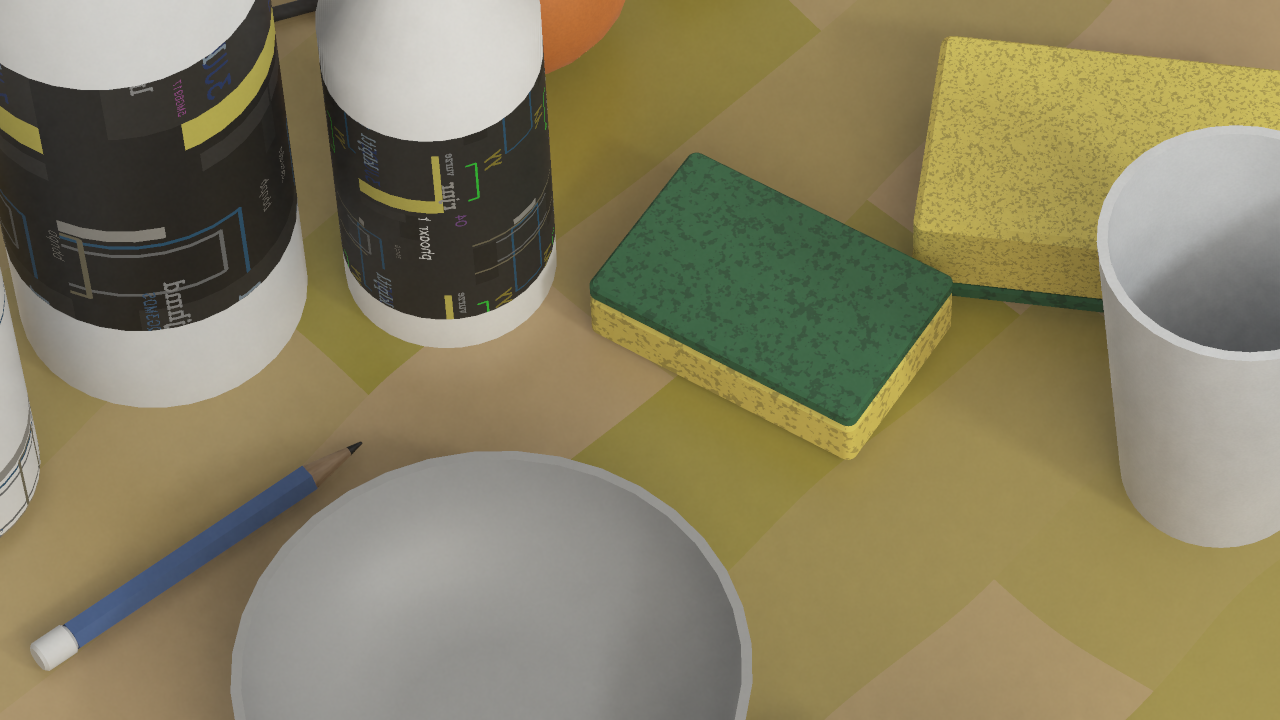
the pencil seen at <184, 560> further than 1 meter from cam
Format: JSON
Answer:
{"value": true}
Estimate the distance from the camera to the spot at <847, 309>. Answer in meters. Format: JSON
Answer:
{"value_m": 1.54}
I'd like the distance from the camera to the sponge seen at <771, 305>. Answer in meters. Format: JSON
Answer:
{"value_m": 1.54}
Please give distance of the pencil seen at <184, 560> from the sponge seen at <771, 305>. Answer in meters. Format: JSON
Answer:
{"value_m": 0.19}
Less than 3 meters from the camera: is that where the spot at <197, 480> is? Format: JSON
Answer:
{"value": true}
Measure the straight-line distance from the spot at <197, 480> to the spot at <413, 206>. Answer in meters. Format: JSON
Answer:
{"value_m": 0.11}
